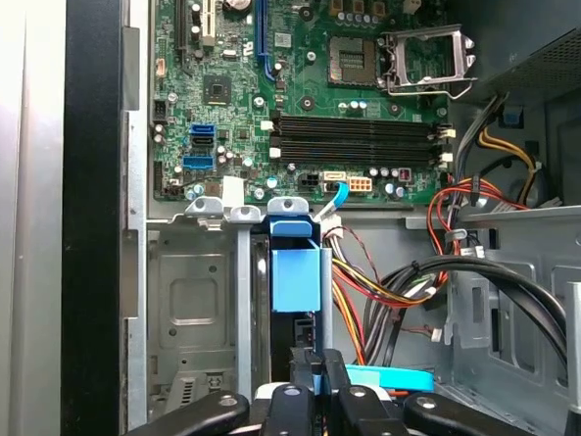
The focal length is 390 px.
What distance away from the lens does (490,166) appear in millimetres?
351

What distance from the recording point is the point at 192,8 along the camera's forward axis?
293 mm

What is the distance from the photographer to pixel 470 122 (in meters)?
0.350

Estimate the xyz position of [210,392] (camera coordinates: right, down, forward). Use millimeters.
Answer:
(-58, 127, 279)

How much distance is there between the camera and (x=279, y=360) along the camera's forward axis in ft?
0.541

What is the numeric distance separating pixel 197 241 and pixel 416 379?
19.1 cm

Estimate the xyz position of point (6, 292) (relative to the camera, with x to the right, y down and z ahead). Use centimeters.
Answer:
(-21.0, 5.5, 28.0)

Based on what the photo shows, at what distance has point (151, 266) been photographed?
0.298 meters

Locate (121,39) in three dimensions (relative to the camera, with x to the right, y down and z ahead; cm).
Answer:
(-6.1, -6.4, 13.8)

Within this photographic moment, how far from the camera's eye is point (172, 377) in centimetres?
29.4

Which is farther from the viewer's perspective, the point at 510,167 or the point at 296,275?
the point at 510,167

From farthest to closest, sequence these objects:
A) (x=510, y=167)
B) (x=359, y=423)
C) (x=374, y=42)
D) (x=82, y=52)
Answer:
(x=510, y=167)
(x=374, y=42)
(x=82, y=52)
(x=359, y=423)

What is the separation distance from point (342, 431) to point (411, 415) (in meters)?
0.019

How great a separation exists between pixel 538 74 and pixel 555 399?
8.96 inches

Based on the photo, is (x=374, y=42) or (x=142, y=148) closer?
(x=142, y=148)

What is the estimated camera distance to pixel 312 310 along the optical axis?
0.164 meters

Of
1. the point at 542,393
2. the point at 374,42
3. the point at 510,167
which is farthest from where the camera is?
the point at 510,167

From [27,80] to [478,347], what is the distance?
40.3 cm

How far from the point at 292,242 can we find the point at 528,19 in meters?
0.235

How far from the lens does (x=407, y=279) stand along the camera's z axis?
0.921ft

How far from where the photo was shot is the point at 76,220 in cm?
13.1

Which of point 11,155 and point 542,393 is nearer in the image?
point 542,393

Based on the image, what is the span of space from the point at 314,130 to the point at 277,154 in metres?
0.038
